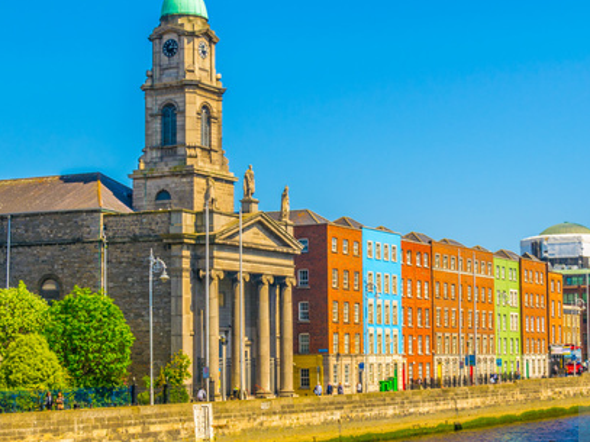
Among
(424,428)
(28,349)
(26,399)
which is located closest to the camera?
(26,399)

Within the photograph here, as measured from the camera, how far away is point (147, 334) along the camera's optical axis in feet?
258

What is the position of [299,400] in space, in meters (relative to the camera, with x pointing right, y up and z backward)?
(0.24, -9.79, -60.26)

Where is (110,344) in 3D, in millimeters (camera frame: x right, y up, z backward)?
(-11480, -7701, -69745)

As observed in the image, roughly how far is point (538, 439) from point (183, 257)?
28.0 m

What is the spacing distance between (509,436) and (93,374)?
26275mm

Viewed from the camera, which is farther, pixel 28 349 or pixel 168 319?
pixel 168 319

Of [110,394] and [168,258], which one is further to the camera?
[168,258]

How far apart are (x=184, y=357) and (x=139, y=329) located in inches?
256

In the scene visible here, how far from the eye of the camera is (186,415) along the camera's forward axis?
170ft

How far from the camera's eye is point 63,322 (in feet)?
229

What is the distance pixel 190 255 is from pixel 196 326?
509 cm

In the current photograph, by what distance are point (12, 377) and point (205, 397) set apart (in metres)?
11.2

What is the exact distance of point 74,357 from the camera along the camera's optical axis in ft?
227

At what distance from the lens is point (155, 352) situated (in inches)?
3089

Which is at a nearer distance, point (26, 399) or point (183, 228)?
point (26, 399)

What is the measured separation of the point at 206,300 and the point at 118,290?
6.97 meters

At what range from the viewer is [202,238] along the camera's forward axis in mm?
79536

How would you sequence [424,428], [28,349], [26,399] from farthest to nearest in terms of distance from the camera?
[424,428] → [28,349] → [26,399]

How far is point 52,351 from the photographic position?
68.0 meters

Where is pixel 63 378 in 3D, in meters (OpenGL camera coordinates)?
(-12.93, -8.83, -62.45)

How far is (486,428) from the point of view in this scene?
77.4 metres

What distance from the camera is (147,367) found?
7836 centimetres
